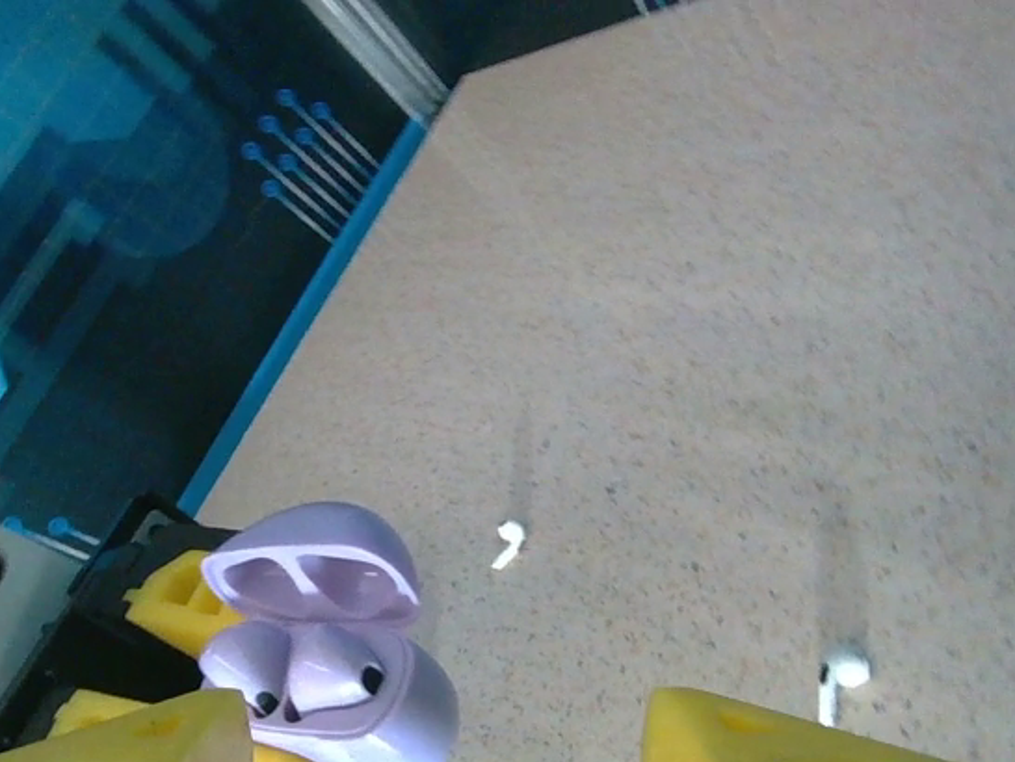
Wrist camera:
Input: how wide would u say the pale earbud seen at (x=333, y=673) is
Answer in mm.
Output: 15mm
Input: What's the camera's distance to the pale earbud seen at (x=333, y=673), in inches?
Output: 4.5in
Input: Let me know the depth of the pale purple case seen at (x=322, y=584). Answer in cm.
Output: 12.9cm
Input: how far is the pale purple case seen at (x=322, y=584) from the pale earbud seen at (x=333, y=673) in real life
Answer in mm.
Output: 19mm
